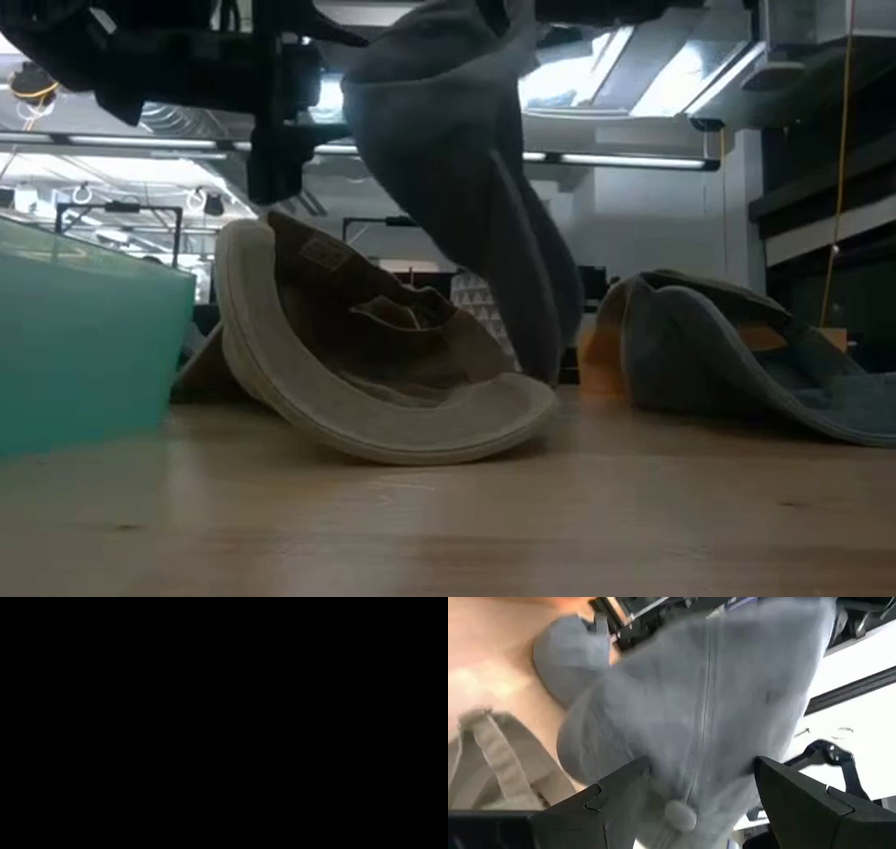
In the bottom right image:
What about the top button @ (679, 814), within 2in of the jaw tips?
Yes

